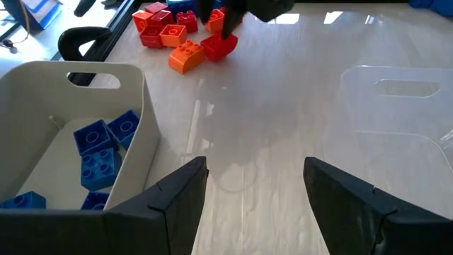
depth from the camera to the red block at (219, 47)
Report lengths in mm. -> It's roughly 329 mm from the lens.
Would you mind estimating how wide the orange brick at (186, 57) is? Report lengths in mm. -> About 49 mm, judging by the image.
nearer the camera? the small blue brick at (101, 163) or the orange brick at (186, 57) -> The small blue brick, I think.
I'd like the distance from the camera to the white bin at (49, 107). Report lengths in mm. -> It's roughly 254 mm from the lens.
